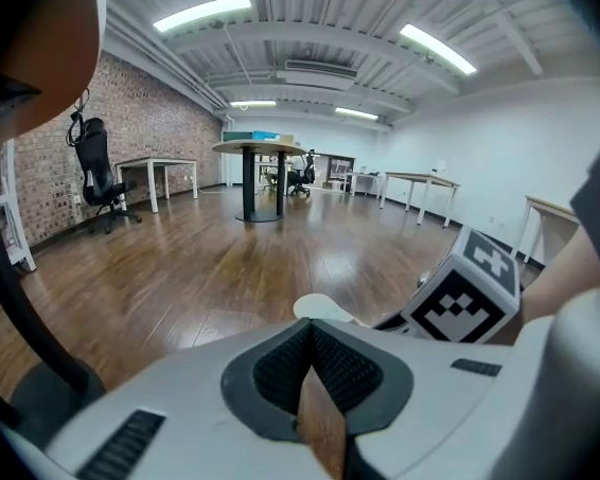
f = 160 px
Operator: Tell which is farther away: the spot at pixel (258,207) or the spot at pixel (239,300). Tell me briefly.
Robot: The spot at pixel (258,207) is further away.
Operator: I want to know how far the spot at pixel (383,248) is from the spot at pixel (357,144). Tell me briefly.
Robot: Looks like 5.55 metres.
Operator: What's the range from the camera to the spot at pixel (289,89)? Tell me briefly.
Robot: About 3.55 metres from the camera.
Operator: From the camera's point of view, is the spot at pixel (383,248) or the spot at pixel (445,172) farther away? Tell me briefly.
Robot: The spot at pixel (445,172) is the more distant one.
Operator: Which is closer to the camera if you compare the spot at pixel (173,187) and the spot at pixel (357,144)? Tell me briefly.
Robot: That's the spot at pixel (173,187).
